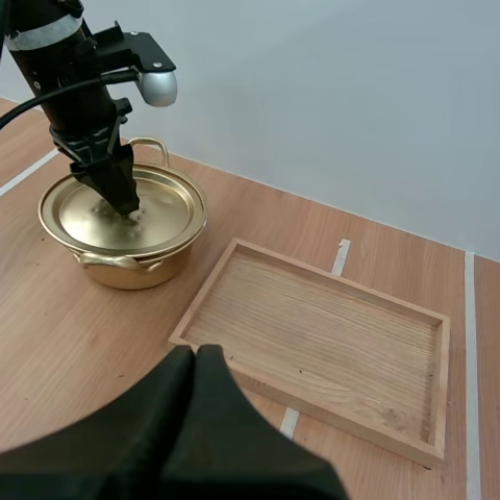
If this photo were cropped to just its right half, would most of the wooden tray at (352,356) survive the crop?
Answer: yes
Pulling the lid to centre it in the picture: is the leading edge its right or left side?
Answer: right
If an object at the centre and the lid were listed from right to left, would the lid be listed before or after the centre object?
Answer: after
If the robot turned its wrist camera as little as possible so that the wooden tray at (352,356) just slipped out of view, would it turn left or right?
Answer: left
